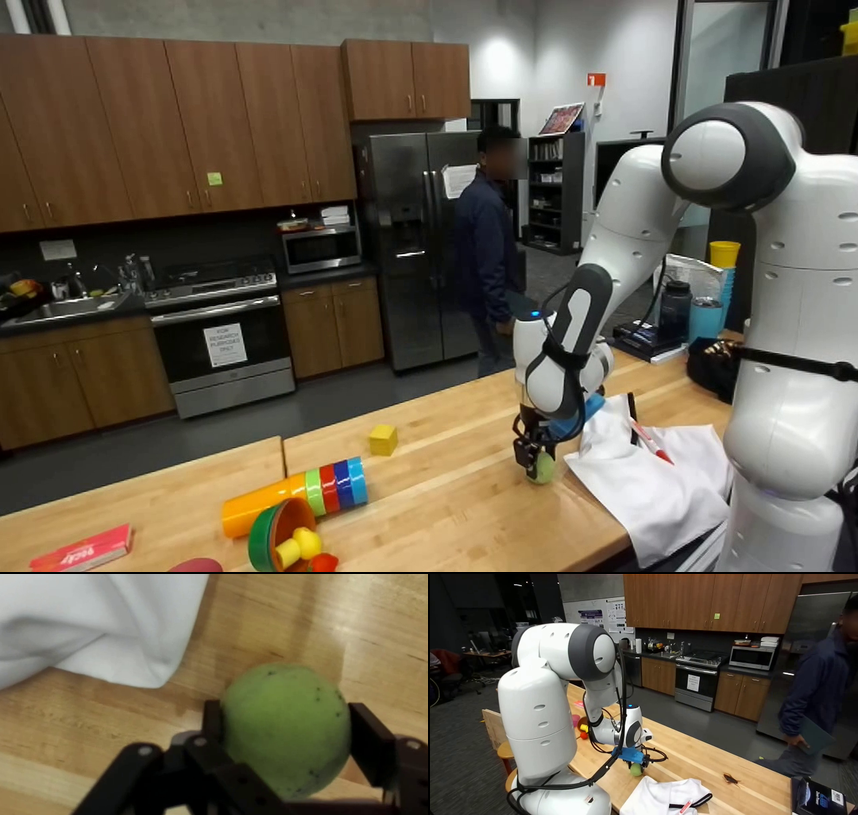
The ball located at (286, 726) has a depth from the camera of 14 centimeters.
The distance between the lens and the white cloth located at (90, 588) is 15 centimeters.
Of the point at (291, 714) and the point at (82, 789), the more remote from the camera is the point at (82, 789).
